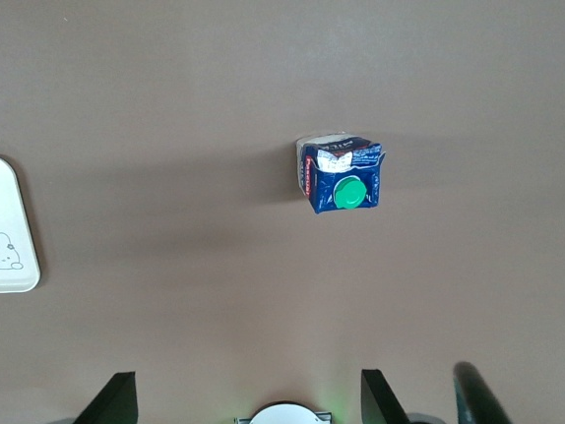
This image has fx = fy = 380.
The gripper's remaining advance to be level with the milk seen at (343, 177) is 8.9 inches.
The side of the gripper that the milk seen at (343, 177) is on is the right.
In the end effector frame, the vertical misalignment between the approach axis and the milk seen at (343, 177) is 3.7 inches up.
